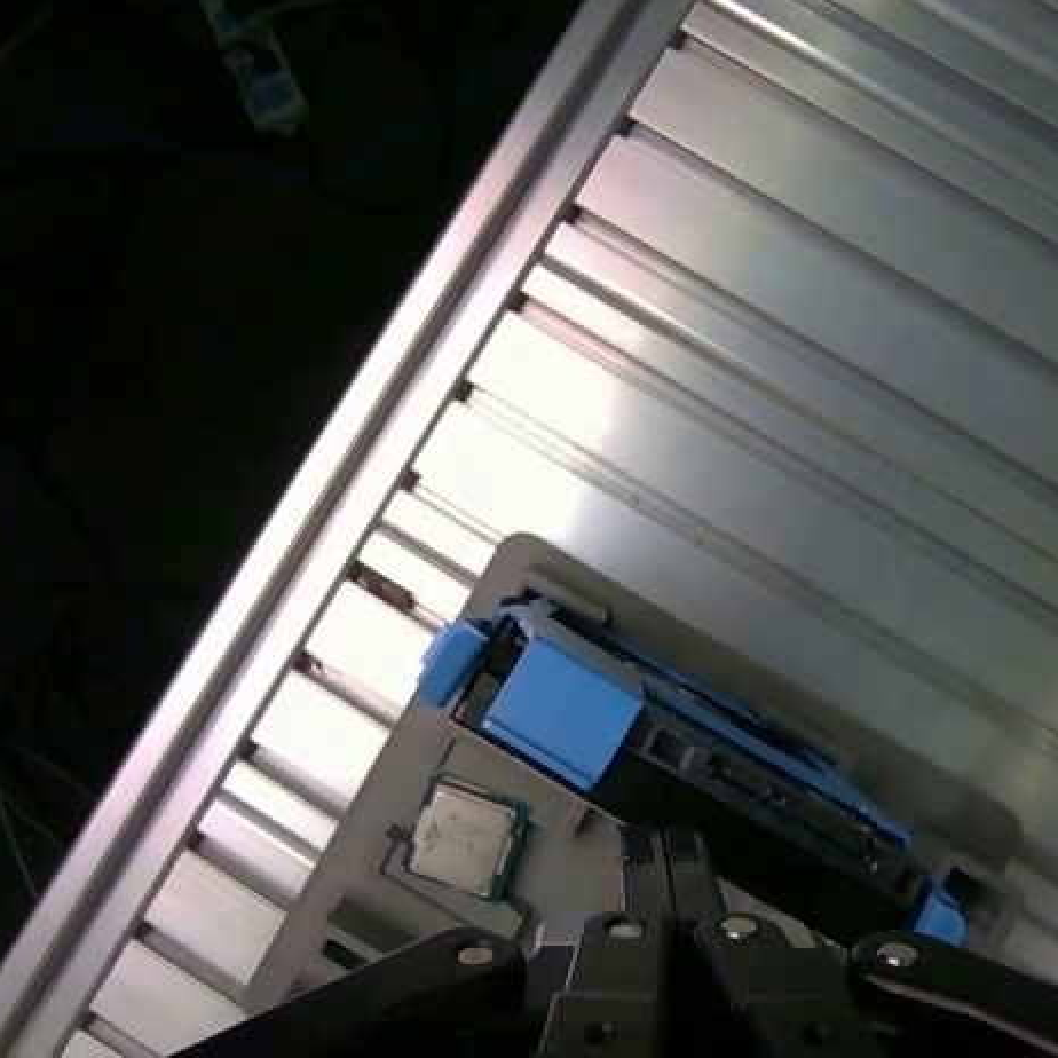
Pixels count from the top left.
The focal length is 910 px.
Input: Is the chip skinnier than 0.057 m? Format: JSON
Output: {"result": true}
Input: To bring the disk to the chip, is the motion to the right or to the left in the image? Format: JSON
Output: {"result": "left"}
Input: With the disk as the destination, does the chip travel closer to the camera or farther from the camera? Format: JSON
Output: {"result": "closer"}
